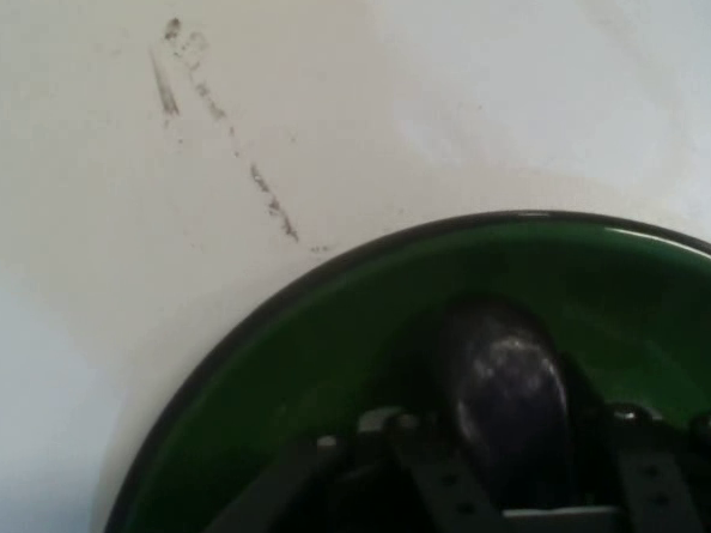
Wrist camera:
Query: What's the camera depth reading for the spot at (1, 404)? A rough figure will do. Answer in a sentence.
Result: It's about 21 cm away.
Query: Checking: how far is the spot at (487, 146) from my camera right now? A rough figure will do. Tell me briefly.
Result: 22 cm from the camera.
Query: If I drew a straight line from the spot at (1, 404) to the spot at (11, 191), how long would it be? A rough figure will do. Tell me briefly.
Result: 6 cm
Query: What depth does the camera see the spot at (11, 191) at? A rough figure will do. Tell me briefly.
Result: Looks like 22 cm.
